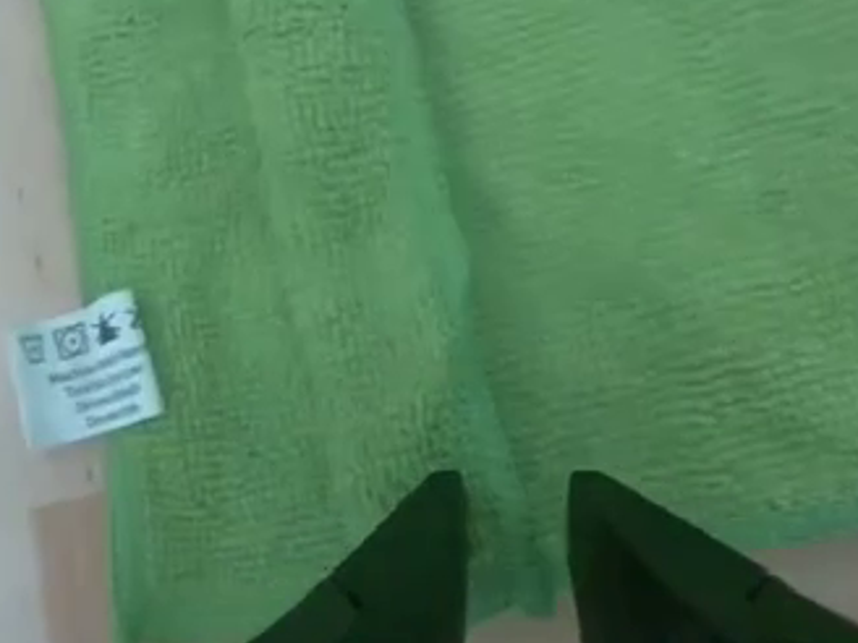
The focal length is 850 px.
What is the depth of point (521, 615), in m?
0.124
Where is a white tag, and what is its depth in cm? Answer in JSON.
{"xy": [85, 385], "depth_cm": 14.1}
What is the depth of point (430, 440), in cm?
12.6
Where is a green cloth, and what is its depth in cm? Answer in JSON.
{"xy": [720, 189], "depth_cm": 12.3}
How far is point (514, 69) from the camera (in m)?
0.130
